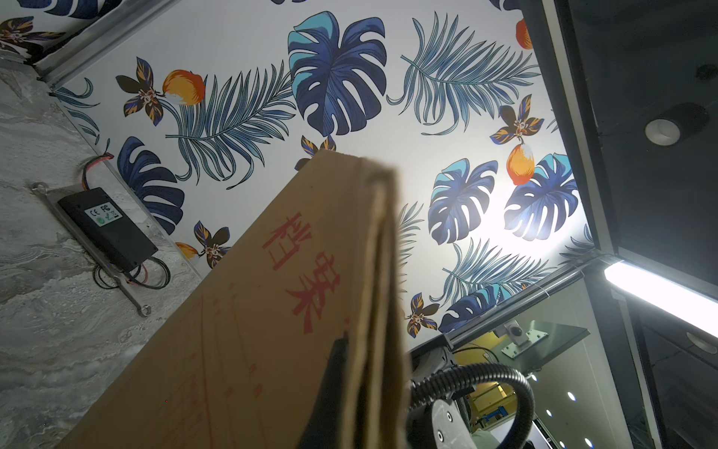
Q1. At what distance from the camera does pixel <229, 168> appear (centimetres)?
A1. 59.9 centimetres

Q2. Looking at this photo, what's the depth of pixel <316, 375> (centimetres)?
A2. 10.0 centimetres

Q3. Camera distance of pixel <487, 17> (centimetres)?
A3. 55.7 centimetres

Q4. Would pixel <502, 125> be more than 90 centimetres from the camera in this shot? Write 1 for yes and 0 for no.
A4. 0

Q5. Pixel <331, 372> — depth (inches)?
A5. 3.0 inches

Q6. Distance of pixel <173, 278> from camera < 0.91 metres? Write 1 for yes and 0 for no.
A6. 1

